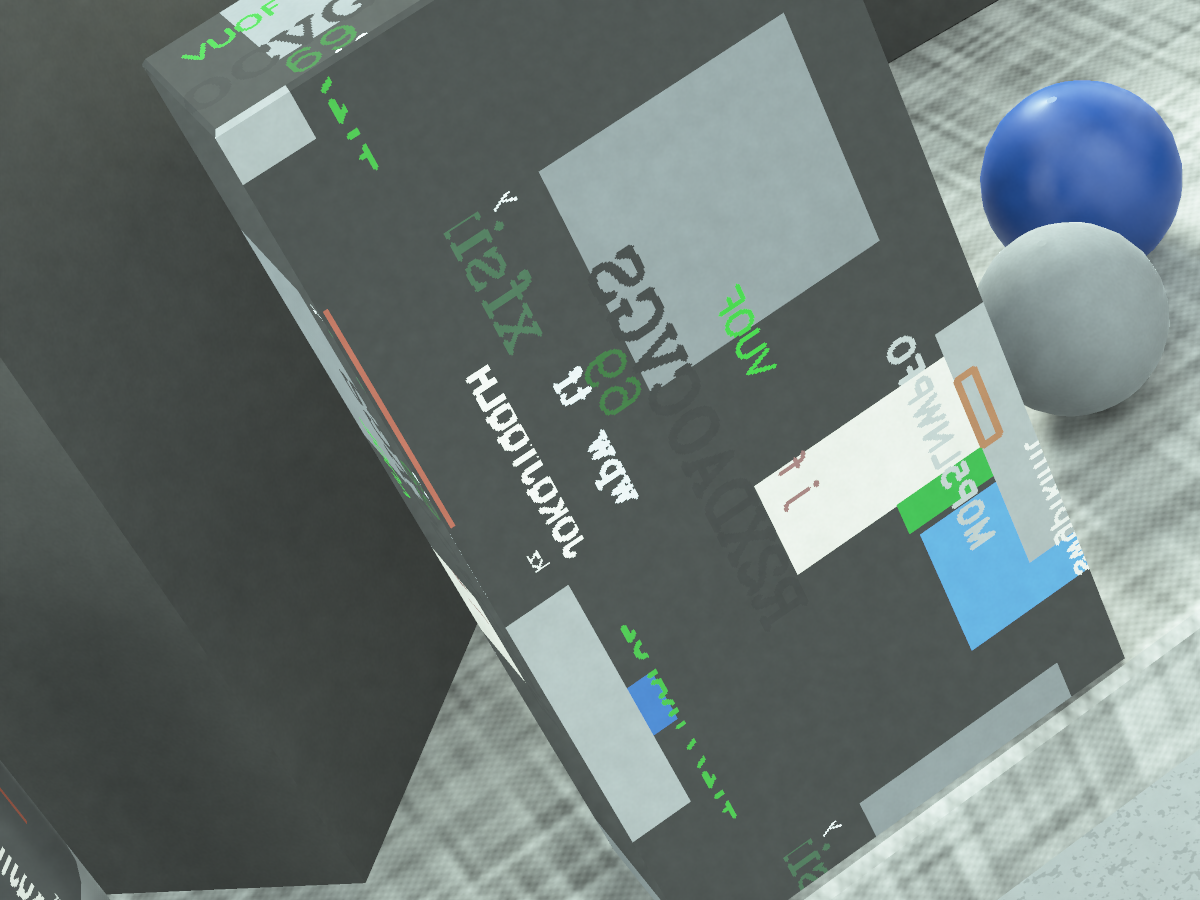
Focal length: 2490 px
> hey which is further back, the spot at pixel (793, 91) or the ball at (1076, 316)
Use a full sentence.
Between the spot at pixel (793, 91) and the ball at (1076, 316), the more distant from the lens is the ball at (1076, 316).
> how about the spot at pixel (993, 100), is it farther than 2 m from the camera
no
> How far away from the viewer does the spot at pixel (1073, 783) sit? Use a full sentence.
The spot at pixel (1073, 783) is at a depth of 0.464 m.
